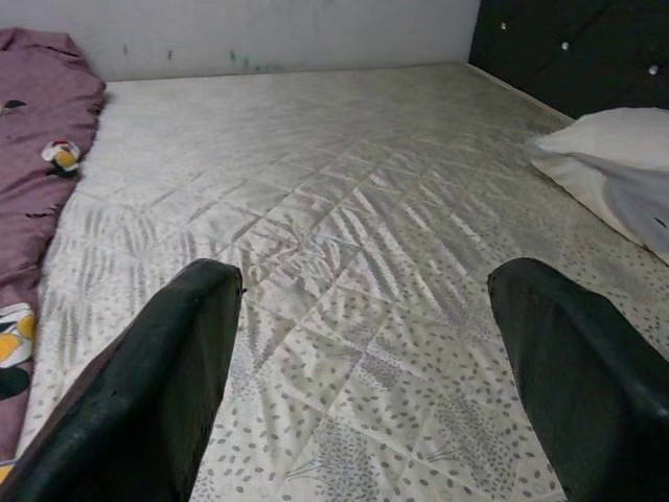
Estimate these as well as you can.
> I'd like the distance from the camera to the spot at pixel <339, 227>. (Unit: cm)
Its depth is about 73.3 cm.
> Which is closest to the camera between the spot at pixel <275, 101> and the spot at pixel <340, 412>?
The spot at pixel <340, 412> sits closer.
> I'd like the distance from the camera to the spot at pixel <154, 188>. (Unit: cm)
About 80.3 cm.
> Which of the two, the spot at pixel <257, 149> or the spot at pixel <286, 385>, is further from the camera?
The spot at pixel <257, 149> is more distant.
